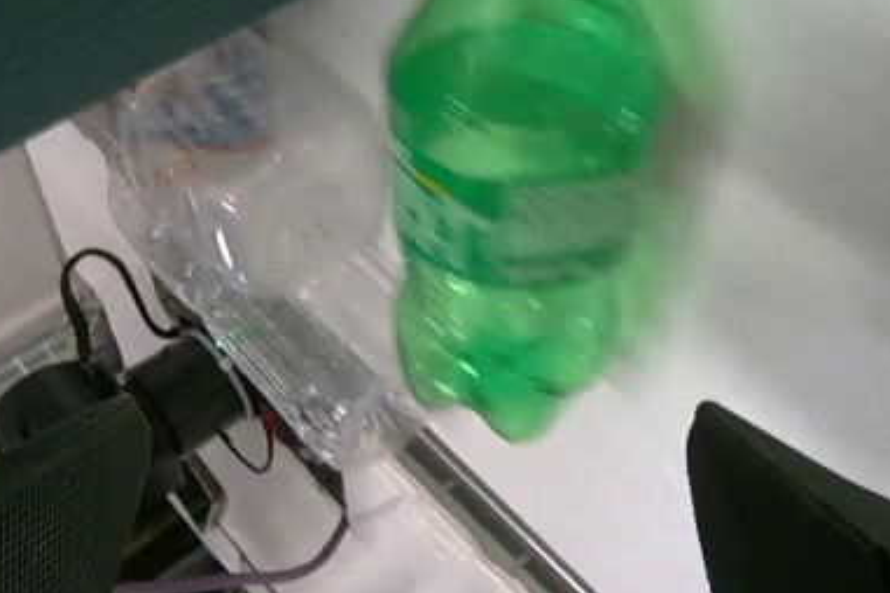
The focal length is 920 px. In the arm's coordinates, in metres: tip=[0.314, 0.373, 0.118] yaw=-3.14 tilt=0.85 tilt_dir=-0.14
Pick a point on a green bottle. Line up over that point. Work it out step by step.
Green bottle: pixel (524, 66)
Where the gripper would land: (781, 168)
Offset right in the picture ≈ -0.036 m
Offset up in the picture ≈ 0.025 m
Picture right, in the arm's axes = (cos(yaw), sin(yaw)) = (cos(-3.14), sin(-3.14)) = (-1.000, -0.002)
Picture up, in the arm's axes = (-sin(yaw), cos(yaw)) = (0.002, -1.000)
Move = offset right · picture right + offset up · picture up = -0.036 · (-1.000, -0.002) + 0.025 · (0.002, -1.000) = (0.036, -0.025) m
Goal = tip + move = (0.314, 0.373) + (0.036, -0.025) = (0.350, 0.348) m
Length of the move = √(0.036² + (-0.025)²) = 0.044 m
Lined up before moving (within 0.02 m)? 0.044 ≥ 0.02, so no
